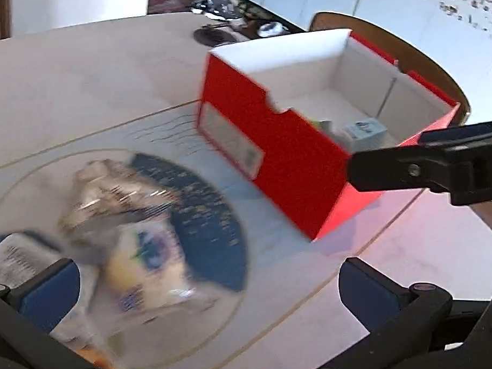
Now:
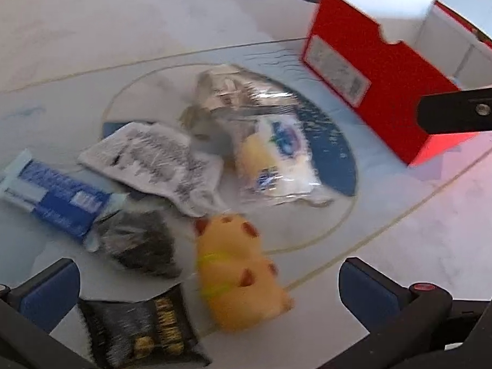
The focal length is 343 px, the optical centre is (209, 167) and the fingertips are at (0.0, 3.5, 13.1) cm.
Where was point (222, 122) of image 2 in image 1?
[90, 236]
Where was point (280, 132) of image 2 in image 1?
[146, 244]
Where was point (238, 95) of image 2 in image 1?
[106, 202]
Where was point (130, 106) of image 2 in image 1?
[12, 214]
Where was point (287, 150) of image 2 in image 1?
[154, 262]
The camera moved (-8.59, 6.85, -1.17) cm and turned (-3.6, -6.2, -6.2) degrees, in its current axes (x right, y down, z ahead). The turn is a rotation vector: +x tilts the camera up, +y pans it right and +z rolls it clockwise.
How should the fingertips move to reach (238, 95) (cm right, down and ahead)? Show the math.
Match in image 1: (106, 202)
Lens distortion: small
With the camera's turn undone = (106, 202) rotated by (3.6, 6.2, 6.2) degrees = (144, 171)
Disparity in x = 144 − 238 = -94 px
Pixels from centre = 144 − 209 = -65 px
Depth = (focal length × move right − pixels from centre × move ahead) / disparity = (343 × (-8.59) − (-65) × (-1.17)) / (-94) = (-2946.37 − 76.05) / (-94) = -3022.42 / (-94) = 32.2 cm
Right of the camera = (x − centre x) × depth / focal length = (238 − 209) × 32.2 / 343 = 2.7 cm
Down from the camera = (y − centre y) × depth / focal length = (95 − 167) × 32.2 / 343 = -6.8 cm
From the fingertips = (right, down, depth) − fingertips = (2.7, -6.8, 32.2) − (0.0, 3.5, 13.1) = (2.7, -10.3, 19.1) cm
If I closed now, would that point be between the fingertips? no
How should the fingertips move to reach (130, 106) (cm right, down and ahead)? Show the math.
Match in image 1: (12, 214)
Lens distortion: too large to triangulate
Depth by eye ≈ 33.4 cm
Right of the camera ≈ -8.0 cm
Down from the camera ≈ -6.1 cm
From the fingertips = (right, down, depth) − fingertips = (-8.0, -6.1, 33.4) − (0.0, 3.5, 13.1) = (-8.0, -9.6, 20.3) cm
If I closed now, would that point be between the fingertips? no
